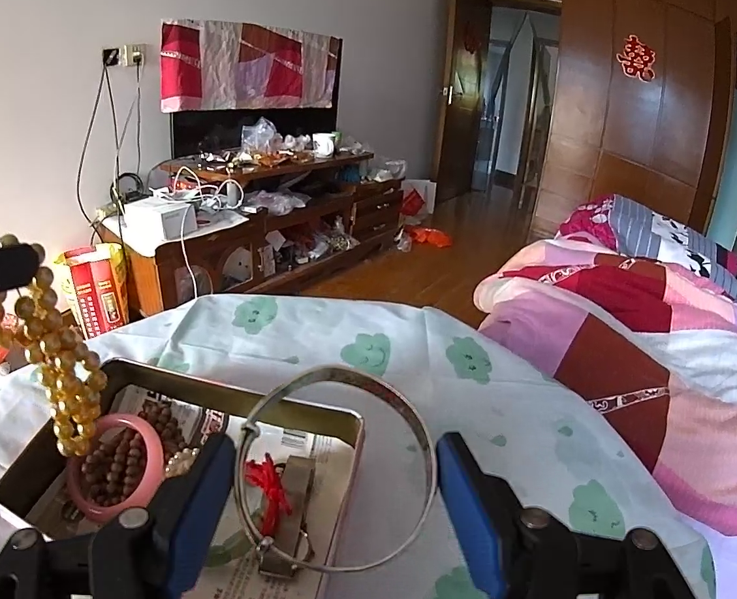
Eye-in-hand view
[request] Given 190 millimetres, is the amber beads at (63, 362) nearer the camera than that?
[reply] Yes
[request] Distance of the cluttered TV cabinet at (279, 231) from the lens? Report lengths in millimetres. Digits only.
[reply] 1578
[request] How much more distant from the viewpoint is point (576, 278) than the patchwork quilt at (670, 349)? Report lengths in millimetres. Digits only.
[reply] 219
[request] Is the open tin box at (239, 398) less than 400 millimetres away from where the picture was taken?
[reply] Yes
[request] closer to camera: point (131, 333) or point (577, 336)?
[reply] point (131, 333)
